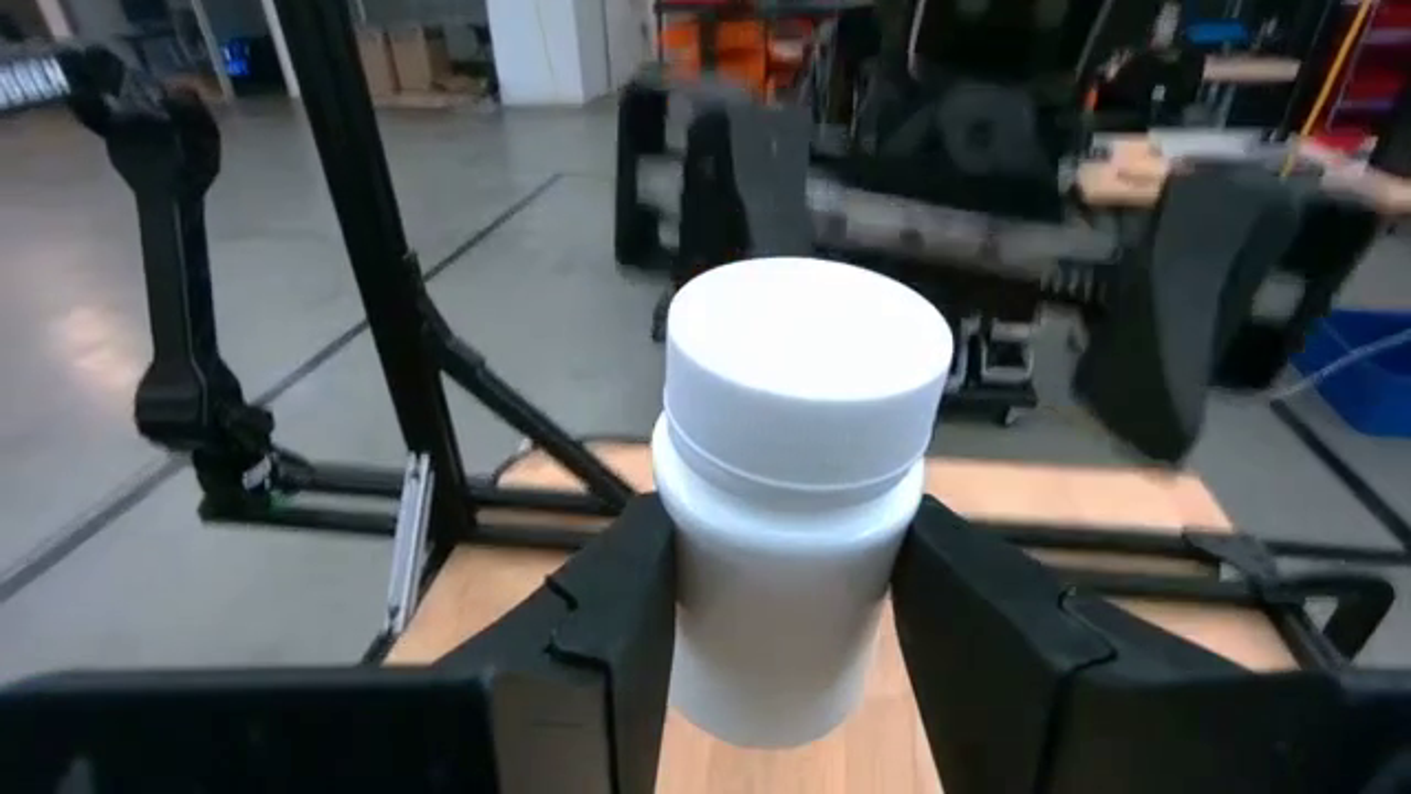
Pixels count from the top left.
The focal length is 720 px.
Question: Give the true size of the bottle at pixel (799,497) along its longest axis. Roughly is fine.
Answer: 8cm

